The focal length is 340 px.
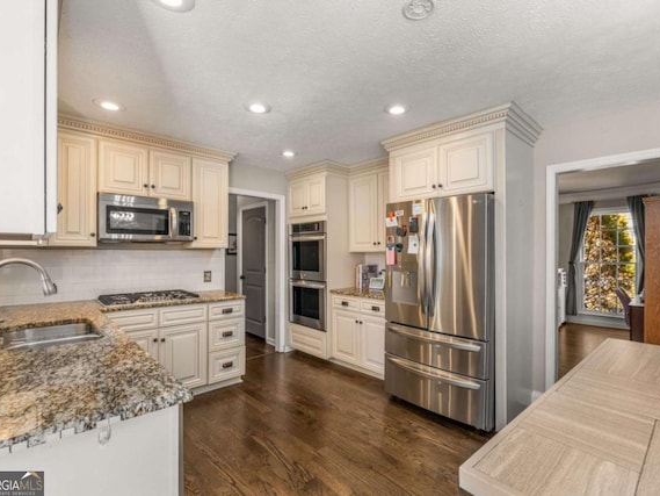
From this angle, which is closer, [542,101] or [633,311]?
[542,101]

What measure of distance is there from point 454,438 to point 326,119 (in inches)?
101

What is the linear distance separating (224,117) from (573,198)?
6.20 metres

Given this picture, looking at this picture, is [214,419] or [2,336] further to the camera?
[214,419]

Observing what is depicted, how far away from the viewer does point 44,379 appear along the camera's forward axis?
1.13 meters

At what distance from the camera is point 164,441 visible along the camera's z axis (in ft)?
3.50

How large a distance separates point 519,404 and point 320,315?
7.02 feet

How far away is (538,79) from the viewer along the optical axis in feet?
6.59

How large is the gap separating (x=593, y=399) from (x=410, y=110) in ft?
6.80

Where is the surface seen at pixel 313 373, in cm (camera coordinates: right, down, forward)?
(-17, 134, 362)

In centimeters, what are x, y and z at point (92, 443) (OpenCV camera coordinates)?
(-65, 54, 95)

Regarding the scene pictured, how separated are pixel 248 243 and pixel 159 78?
10.8 ft

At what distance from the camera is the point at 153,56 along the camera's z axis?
6.06 feet

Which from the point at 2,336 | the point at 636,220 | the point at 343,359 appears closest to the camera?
the point at 2,336

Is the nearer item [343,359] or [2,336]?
[2,336]

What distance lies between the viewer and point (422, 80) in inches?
80.7

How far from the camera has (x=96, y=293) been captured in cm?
309

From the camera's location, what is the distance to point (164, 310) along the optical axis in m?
2.87

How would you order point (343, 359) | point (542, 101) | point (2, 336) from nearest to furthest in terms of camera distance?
point (2, 336), point (542, 101), point (343, 359)

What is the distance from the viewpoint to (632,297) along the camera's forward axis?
18.0ft

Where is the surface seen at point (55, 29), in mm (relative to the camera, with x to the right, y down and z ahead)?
(-695, -553, 880)

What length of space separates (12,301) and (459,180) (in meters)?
3.60

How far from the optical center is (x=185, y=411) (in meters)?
2.79
